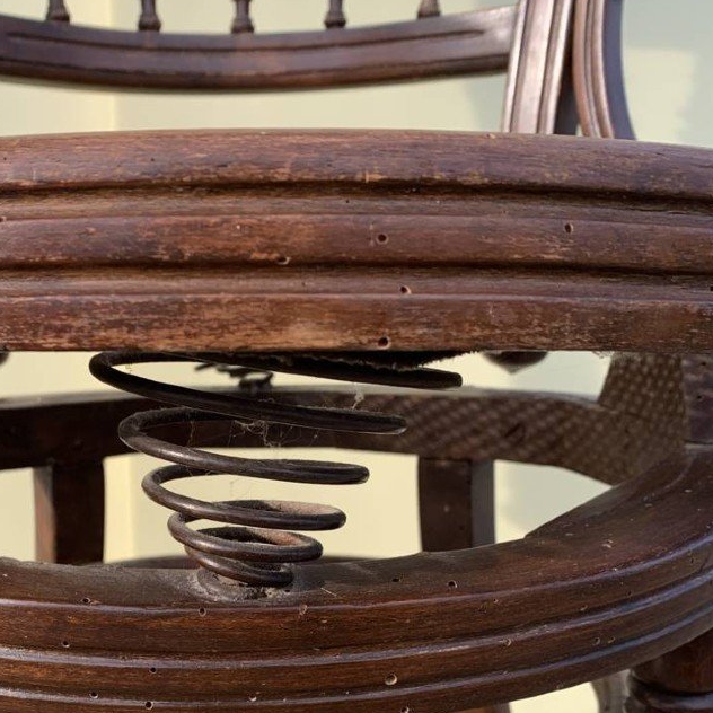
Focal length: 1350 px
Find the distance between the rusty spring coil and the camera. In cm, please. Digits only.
52.9

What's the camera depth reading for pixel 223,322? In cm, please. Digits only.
41.6

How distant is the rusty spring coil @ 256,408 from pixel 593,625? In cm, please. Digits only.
15.2

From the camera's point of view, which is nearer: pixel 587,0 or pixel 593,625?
pixel 593,625

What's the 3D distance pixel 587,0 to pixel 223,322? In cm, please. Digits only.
48.0

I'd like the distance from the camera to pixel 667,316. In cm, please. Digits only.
43.2

